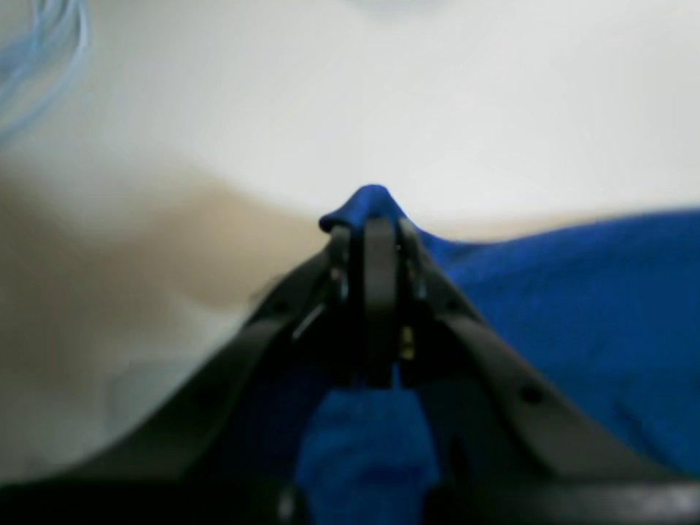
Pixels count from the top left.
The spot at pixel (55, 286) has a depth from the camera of 22 cm.
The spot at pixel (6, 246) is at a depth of 22 cm.
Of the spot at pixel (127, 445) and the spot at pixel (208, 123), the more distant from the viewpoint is the spot at pixel (208, 123).
